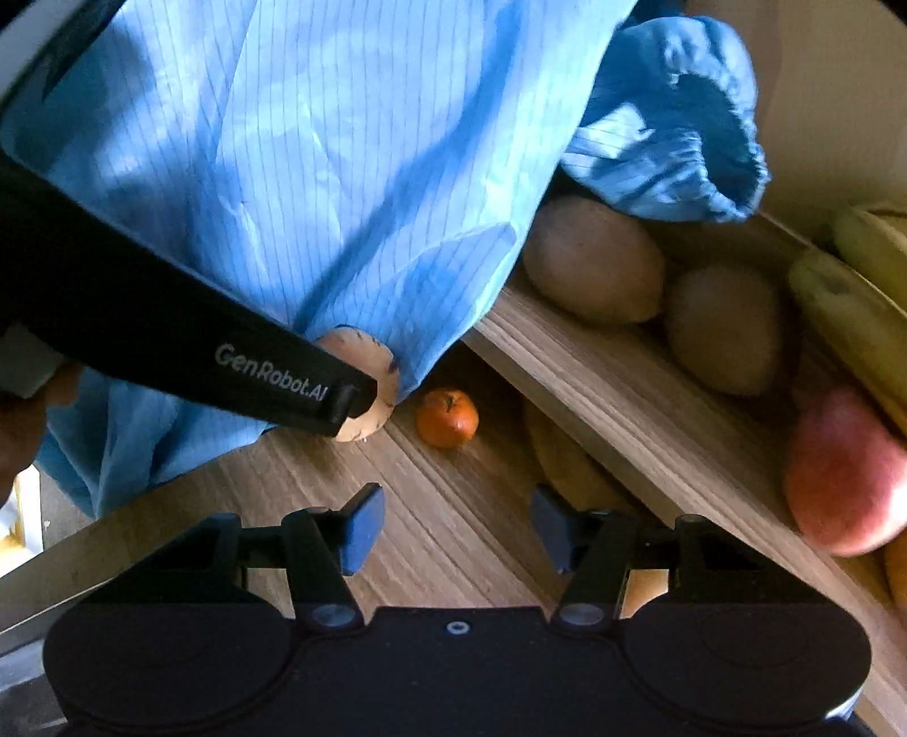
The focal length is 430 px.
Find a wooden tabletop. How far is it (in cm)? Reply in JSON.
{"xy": [443, 511], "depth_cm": 17.6}
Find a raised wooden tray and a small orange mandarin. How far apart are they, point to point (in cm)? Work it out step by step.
Raised wooden tray: at (596, 386), depth ~ 14.6 cm
Small orange mandarin: at (446, 418), depth ~ 19.0 cm
Gap across the image ~ 5.6 cm
Depth gap = 19.0 - 14.6 = 4.4 cm
Straight-line distance = sqrt(gap across the image**2 + depth gap**2) = sqrt(5.6**2 + 4.4**2) = 7.1 cm
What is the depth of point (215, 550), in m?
0.068
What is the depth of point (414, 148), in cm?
12.3
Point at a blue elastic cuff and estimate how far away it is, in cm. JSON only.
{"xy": [681, 125], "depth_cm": 11.9}
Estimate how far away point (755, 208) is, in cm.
11.3
